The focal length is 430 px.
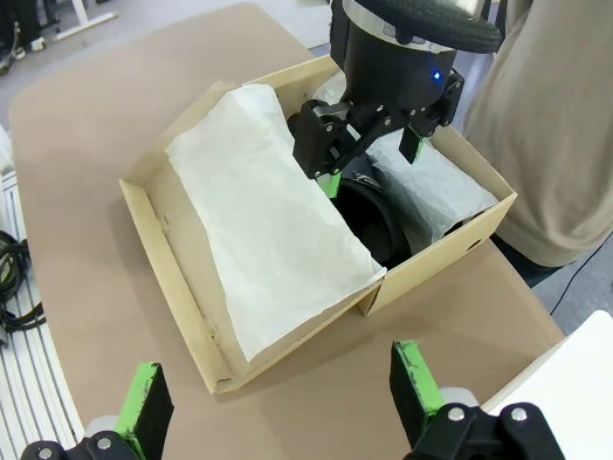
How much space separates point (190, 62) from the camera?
2.517 ft

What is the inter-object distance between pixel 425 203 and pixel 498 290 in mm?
150

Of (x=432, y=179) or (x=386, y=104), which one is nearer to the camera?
(x=386, y=104)

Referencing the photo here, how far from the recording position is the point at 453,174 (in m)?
0.463

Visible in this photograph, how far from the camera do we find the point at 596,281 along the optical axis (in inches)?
50.82

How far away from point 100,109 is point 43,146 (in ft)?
0.438

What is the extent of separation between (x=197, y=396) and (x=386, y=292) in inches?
9.71

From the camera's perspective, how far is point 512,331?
0.459m

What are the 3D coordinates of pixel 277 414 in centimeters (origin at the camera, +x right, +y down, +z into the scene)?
(-2.9, 20.5, 44.3)

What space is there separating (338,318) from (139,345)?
250 millimetres

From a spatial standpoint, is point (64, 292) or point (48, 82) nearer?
point (64, 292)

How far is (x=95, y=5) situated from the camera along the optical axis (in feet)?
8.152

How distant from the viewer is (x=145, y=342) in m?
0.498

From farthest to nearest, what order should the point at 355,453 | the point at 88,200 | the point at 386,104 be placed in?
the point at 88,200 > the point at 355,453 > the point at 386,104

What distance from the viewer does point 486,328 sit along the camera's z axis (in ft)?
1.529

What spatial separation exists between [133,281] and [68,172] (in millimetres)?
273

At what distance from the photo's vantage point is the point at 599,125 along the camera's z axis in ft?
1.278

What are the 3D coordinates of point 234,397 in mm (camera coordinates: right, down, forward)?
(-80, 191, 458)

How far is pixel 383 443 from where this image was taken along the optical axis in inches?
16.39

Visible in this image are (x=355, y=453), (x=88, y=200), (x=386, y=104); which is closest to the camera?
(x=386, y=104)

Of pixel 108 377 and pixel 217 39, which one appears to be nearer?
pixel 108 377

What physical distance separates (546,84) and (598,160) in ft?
0.351

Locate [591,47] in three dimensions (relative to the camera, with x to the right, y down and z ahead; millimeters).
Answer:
(307, -190, 353)
